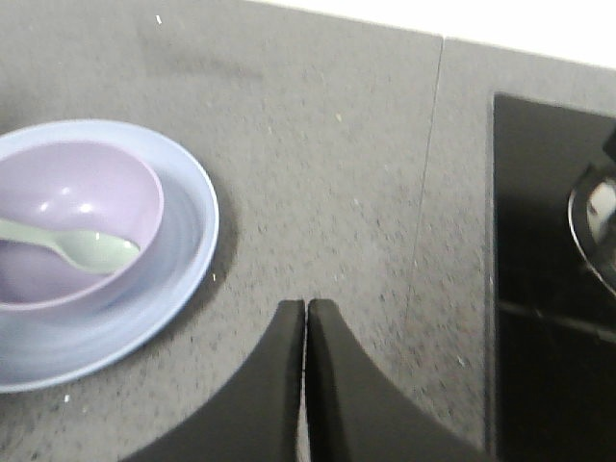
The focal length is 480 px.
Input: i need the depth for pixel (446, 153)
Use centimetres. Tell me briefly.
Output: In camera coordinates, pixel (446, 153) has a depth of 46.0 centimetres.
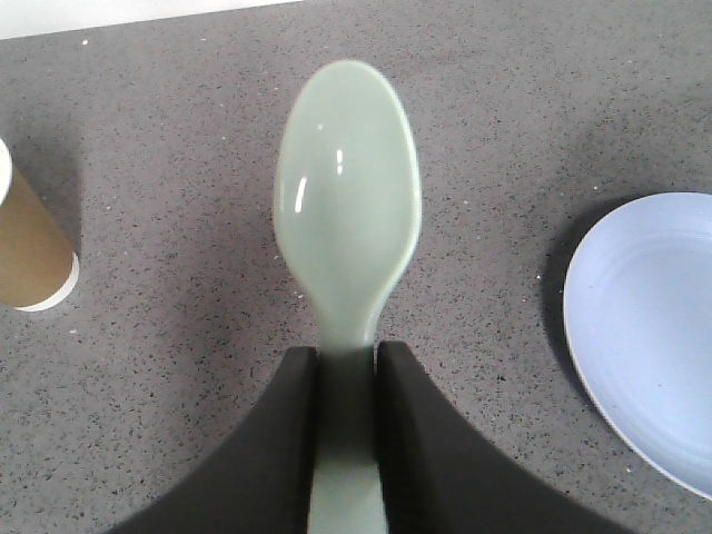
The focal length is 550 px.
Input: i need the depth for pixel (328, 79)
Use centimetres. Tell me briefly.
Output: In camera coordinates, pixel (328, 79) has a depth of 13.6 centimetres.
